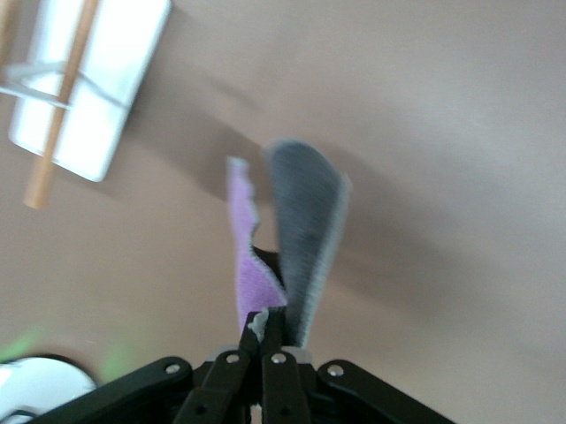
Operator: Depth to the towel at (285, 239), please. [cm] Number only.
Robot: 17.8
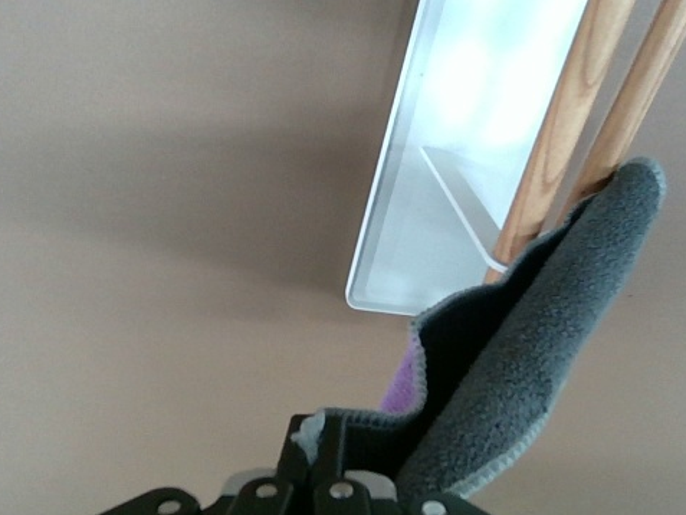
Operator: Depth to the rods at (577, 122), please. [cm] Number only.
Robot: 20.5
